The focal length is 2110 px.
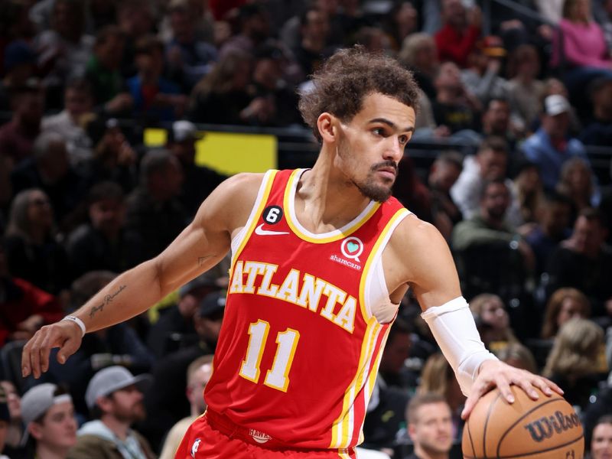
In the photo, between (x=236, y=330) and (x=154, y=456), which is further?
(x=154, y=456)

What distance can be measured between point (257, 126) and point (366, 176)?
42.7 ft

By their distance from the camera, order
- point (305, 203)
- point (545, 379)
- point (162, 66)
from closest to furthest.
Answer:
point (545, 379)
point (305, 203)
point (162, 66)

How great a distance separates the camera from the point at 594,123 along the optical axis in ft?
80.6

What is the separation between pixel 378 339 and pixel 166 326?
7.97 metres

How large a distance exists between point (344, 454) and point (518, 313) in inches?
452

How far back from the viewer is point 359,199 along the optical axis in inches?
286

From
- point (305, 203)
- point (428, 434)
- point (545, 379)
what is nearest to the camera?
point (545, 379)

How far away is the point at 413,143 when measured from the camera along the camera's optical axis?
2095 centimetres

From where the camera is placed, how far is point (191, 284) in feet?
49.2

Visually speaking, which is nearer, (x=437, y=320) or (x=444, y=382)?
(x=437, y=320)

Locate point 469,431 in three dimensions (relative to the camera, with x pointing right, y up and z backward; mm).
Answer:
(490, -607, -6320)

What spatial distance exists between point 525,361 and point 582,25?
37.9 feet

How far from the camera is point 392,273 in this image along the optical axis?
6.95m

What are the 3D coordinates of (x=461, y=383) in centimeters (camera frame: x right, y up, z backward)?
(49, -49, -669)

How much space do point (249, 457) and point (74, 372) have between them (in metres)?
6.88

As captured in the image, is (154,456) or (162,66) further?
(162,66)

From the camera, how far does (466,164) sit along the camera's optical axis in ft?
67.8

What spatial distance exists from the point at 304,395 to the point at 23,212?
8.81 m

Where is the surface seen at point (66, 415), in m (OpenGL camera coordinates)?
(-1.36, -1.05, -11.95)

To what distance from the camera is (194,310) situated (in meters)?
14.8

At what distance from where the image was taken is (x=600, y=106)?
24469 millimetres

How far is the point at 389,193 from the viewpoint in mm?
6988
